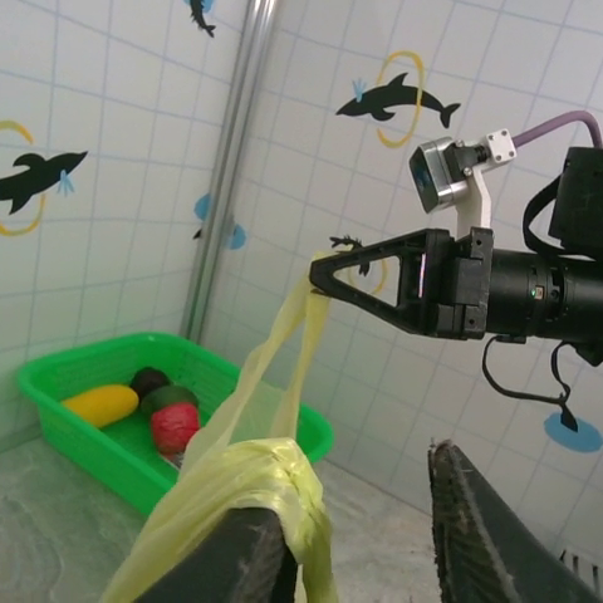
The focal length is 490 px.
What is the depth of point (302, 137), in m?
0.80
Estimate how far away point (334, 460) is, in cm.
87.9
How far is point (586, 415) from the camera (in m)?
0.71
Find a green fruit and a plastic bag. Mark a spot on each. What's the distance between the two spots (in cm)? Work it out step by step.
Green fruit: pixel (165, 396), depth ≈ 71.3 cm
Plastic bag: pixel (268, 474), depth ≈ 8.0 cm
Difference in the image plane ≈ 28.9 cm
Depth difference = 71.3 - 8.0 = 63.3 cm
Distance = √(difference in the image plane² + depth difference²) = √(28.9² + 63.3²) = 69.6 cm
